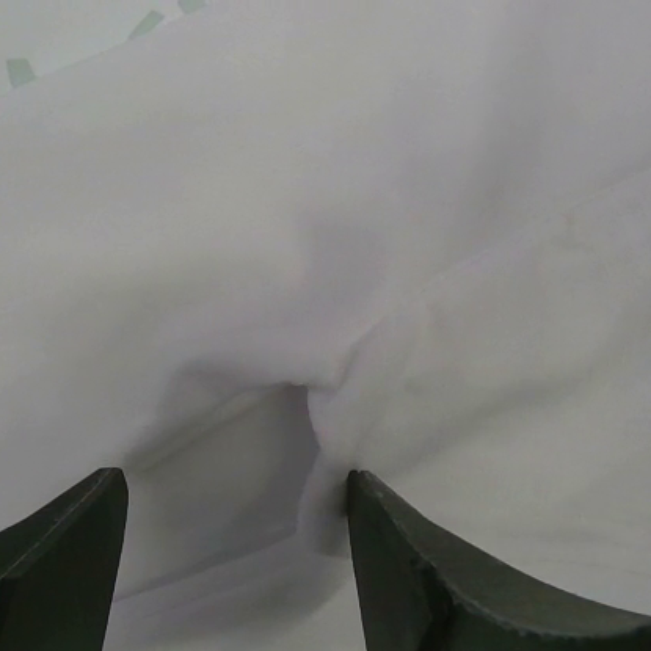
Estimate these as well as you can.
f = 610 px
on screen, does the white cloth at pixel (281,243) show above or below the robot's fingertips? above
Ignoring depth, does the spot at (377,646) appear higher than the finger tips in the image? no
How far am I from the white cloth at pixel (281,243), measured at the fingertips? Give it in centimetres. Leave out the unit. 6.3
